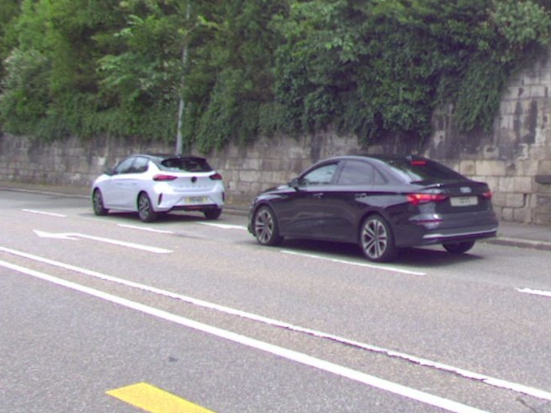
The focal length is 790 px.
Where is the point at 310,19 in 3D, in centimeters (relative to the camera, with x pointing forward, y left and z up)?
(1972, -88, 456)

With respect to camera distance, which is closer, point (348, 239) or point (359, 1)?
point (348, 239)

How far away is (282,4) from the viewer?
1966 cm

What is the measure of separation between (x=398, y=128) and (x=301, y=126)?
4093mm

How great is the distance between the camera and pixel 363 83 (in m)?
16.3

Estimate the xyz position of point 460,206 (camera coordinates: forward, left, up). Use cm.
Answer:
(930, -221, -2)

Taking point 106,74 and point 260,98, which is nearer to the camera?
point 260,98

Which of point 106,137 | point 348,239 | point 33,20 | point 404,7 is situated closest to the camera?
point 348,239

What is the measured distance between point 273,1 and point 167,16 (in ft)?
22.6

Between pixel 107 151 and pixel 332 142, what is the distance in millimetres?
13340

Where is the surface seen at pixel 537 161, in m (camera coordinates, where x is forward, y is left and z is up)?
(13.47, -4.63, 0.75)

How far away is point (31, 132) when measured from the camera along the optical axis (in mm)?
36212

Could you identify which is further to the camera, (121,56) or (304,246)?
(121,56)

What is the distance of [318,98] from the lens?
18.3m

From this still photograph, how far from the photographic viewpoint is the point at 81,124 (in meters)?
31.3

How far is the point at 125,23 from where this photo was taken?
26939mm

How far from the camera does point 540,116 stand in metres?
13.4

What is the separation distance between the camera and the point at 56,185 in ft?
112

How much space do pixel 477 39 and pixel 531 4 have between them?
3.86 ft

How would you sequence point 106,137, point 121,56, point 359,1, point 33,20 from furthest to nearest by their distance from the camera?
point 33,20
point 106,137
point 121,56
point 359,1

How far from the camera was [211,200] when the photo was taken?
1671cm

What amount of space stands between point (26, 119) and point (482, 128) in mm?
26529

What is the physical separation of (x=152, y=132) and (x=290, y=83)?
809 centimetres
